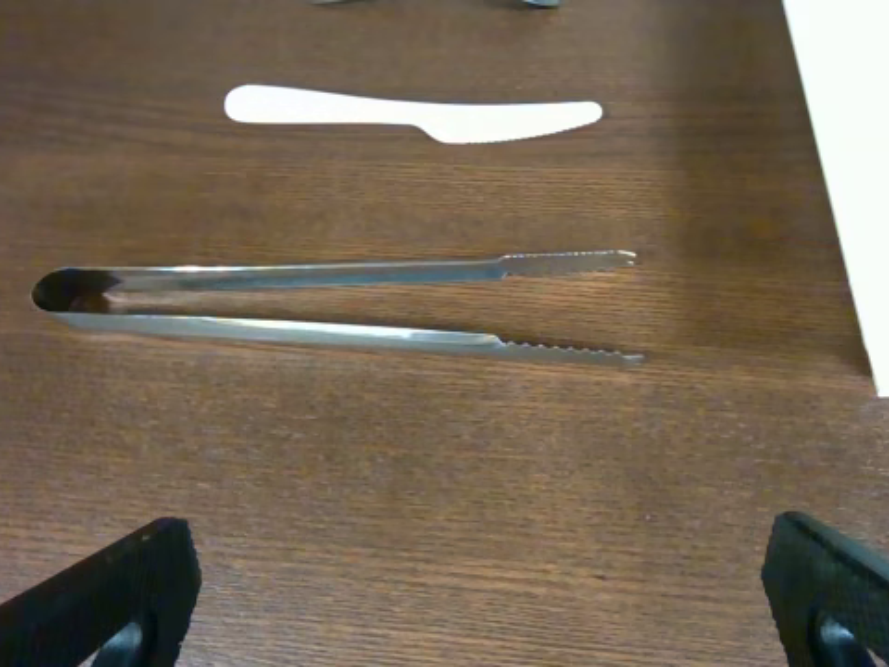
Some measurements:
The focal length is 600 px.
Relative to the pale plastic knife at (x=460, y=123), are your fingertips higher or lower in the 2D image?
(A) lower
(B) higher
A
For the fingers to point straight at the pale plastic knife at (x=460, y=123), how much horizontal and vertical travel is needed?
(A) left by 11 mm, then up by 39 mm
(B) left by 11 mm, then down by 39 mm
A
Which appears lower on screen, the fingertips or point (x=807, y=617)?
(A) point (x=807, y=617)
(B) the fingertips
A
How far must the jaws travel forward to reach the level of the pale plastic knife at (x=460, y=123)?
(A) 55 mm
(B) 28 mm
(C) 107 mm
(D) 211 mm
D
